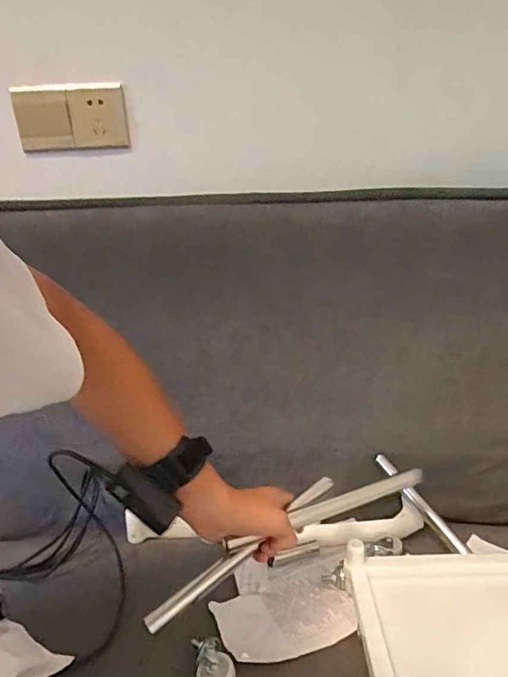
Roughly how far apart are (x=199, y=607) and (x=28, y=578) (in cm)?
25.0

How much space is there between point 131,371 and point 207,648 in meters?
0.32

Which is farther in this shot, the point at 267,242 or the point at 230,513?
the point at 267,242

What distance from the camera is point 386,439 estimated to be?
0.69 metres

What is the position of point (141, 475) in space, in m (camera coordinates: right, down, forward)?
(-0.105, 0.129, 0.429)

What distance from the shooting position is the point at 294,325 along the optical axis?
683 mm

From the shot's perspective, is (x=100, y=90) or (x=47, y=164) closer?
(x=100, y=90)

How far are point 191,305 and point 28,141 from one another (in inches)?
14.79

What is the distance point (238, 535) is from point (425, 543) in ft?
1.12

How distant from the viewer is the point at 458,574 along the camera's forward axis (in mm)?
554

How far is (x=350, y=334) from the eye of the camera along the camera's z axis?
68.2cm

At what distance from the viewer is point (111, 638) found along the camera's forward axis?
0.52 m

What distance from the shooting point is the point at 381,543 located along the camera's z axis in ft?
2.09

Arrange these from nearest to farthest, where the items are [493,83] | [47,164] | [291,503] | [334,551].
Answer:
[493,83]
[291,503]
[334,551]
[47,164]

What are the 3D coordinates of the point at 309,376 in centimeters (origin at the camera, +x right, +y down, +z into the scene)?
(8.1, 5.7, 68.6)

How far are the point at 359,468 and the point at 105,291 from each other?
459 millimetres

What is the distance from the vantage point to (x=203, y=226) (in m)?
0.67

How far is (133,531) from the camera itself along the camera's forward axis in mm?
687

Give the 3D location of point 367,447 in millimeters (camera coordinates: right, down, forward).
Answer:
(170, 164, 693)

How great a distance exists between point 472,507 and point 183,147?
33.66 inches

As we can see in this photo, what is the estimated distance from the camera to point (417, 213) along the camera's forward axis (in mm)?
675

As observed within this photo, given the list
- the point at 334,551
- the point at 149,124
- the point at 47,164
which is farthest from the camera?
the point at 149,124

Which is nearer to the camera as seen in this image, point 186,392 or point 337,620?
point 337,620
